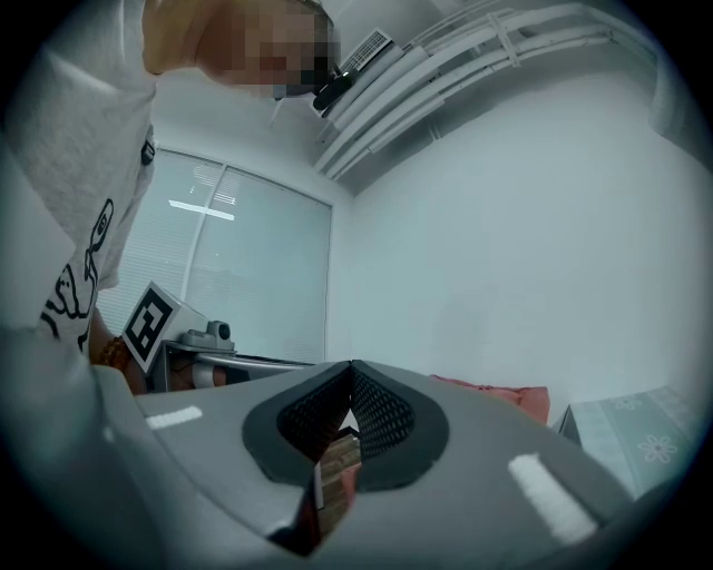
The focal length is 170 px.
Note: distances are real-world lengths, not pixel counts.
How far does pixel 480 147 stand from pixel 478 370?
56.98 inches

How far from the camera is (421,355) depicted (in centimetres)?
102.7

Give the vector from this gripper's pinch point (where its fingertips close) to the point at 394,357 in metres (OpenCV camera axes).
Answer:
(0.326, 0.525, 1.083)

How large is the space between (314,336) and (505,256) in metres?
1.45

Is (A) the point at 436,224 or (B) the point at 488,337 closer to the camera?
(B) the point at 488,337

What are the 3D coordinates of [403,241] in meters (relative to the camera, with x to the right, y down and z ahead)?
(0.403, -0.323, 1.278)

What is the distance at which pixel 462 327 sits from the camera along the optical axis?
2.821 feet

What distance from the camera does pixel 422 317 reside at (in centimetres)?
107.3

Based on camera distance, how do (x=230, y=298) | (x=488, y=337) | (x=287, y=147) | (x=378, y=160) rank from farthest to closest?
1. (x=378, y=160)
2. (x=287, y=147)
3. (x=230, y=298)
4. (x=488, y=337)

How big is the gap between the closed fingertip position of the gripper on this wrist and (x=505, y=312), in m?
1.00

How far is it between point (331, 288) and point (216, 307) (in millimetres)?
931

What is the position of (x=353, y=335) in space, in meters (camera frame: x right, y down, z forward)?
(0.008, 0.521, 1.576)

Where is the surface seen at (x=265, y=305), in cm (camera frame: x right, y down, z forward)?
(-64.5, 17.7, 115.8)

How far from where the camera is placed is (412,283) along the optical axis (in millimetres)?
1173

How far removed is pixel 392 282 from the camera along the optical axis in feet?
4.31

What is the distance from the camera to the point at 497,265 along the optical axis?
0.76 meters

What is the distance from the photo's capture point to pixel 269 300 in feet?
3.87

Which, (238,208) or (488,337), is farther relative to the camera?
(238,208)

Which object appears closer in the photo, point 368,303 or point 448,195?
point 448,195

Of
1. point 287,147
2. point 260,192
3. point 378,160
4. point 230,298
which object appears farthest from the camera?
point 378,160

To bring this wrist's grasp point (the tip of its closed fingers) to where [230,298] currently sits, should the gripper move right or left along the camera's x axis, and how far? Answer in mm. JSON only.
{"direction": "left", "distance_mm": 838}

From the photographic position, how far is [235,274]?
1.05 metres

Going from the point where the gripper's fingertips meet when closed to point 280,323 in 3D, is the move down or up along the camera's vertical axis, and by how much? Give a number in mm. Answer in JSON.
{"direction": "down", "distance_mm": 266}

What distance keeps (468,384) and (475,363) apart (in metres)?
0.12

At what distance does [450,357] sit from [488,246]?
0.69 m

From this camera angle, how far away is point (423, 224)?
115.5 centimetres

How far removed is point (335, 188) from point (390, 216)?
2.508ft
